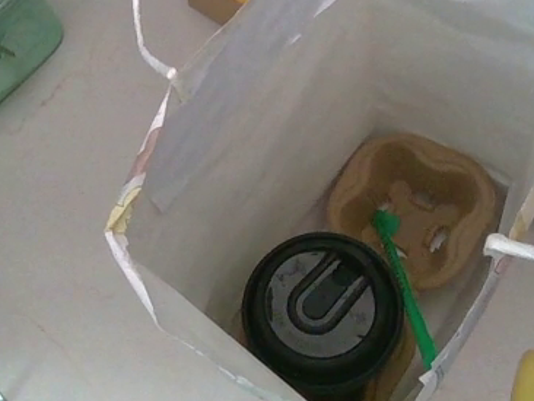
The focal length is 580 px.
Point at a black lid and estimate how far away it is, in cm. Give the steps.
Location: (324, 305)
Endpoints: (267, 255), (380, 368)
Size in pixels = sqrt((380 - 267)^2 + (368 - 255)^2) = 160 px
Actual size: about 8.6 cm
Depth = focal length * actual size / size in pixels = 580 * 8.6 / 160 = 31.2 cm
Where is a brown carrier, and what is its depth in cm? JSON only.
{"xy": [431, 188], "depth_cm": 43.5}
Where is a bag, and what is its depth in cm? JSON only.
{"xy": [221, 114], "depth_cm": 25.3}
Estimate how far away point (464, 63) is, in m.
0.327
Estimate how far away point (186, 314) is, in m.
0.193
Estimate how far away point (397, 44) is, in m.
0.350
